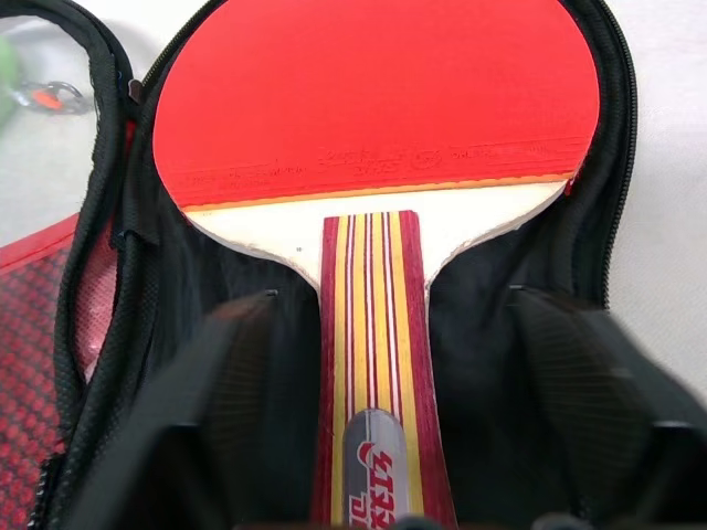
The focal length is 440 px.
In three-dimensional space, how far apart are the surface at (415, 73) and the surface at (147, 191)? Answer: 10.1 cm.
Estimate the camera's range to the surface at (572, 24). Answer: 14.0 cm.
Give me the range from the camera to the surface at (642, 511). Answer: 6.6 cm.
